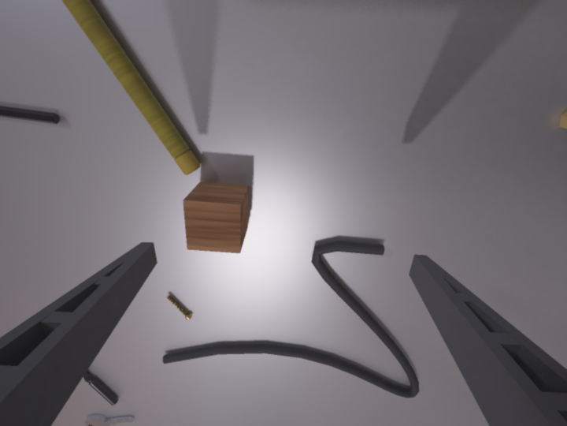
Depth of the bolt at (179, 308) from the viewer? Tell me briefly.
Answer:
The camera is 20.0cm from the bolt at (179, 308).
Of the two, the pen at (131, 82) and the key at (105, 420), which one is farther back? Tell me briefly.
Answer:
The key is further.
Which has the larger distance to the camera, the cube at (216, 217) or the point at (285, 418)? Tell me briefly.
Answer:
The farther one is the point at (285, 418).
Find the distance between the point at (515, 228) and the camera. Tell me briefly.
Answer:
About 17.1cm.
